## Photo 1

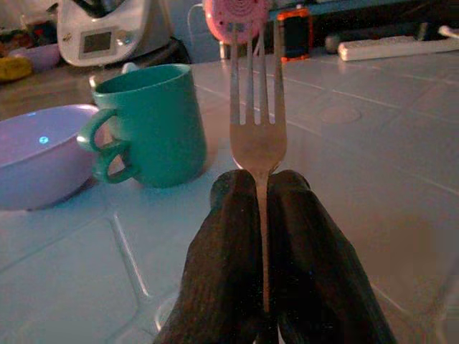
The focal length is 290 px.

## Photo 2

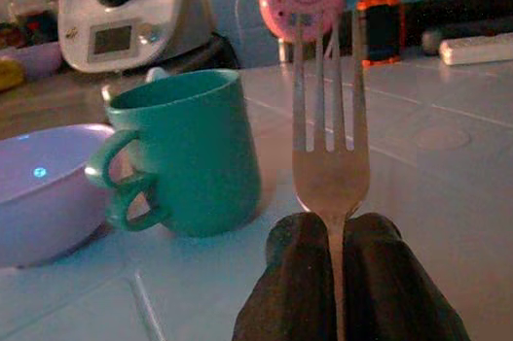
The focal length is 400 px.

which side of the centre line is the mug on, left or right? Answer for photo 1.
Left
